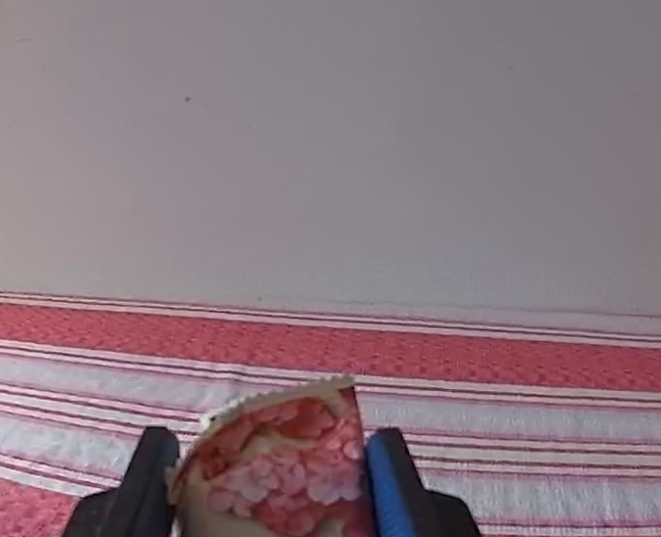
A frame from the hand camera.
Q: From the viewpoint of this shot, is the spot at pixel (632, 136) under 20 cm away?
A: no
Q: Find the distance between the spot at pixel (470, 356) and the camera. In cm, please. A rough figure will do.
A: 36 cm
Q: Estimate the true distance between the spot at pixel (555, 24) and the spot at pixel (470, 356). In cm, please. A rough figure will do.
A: 21 cm
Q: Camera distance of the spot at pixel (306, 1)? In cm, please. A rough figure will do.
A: 33 cm
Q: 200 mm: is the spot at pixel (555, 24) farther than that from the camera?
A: yes
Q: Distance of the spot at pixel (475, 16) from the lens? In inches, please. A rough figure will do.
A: 13 in
